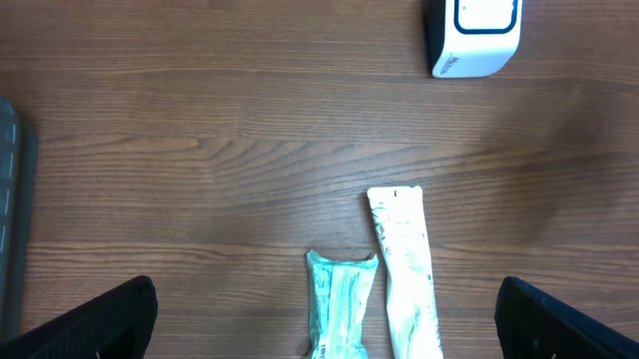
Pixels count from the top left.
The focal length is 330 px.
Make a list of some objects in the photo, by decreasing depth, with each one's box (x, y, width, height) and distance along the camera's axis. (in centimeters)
- white plastic packet: [367, 186, 76, 173]; 35.1 cm
- teal plastic packet: [307, 250, 71, 109]; 33.7 cm

